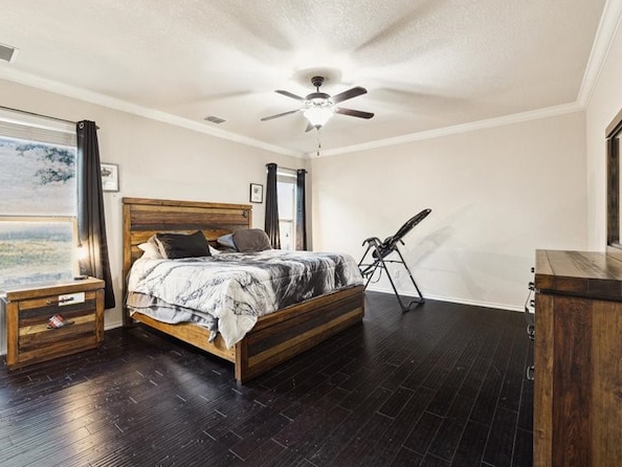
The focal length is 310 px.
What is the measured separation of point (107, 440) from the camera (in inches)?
68.4

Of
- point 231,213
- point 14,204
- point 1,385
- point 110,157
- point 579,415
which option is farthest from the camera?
point 231,213

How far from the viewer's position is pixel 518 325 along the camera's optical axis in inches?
143

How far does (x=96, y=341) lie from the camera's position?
9.96 feet

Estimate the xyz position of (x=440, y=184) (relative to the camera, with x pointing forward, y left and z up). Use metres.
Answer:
(4.84, -2.02, 0.76)

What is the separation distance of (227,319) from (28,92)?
9.94ft

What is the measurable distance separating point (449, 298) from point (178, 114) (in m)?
4.71

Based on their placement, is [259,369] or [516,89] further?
[516,89]

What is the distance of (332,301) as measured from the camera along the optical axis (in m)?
3.32

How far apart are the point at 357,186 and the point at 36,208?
14.9 feet

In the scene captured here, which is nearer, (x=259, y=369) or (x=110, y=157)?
(x=259, y=369)

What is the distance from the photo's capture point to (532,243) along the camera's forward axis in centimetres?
411

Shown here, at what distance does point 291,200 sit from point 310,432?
189 inches

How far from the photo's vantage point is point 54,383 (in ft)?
7.75

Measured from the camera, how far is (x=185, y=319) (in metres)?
2.79

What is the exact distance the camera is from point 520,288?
4.20 m

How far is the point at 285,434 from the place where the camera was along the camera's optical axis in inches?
70.7

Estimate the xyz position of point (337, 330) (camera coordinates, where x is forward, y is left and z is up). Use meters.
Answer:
(3.40, -0.30, -1.07)

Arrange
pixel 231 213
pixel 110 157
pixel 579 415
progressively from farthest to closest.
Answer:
pixel 231 213 > pixel 110 157 > pixel 579 415

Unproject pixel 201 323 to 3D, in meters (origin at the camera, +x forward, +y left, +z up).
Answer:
(2.66, 0.94, -0.77)

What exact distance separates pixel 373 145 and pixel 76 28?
4.28 metres

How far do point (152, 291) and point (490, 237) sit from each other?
173 inches

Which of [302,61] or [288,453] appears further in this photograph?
[302,61]
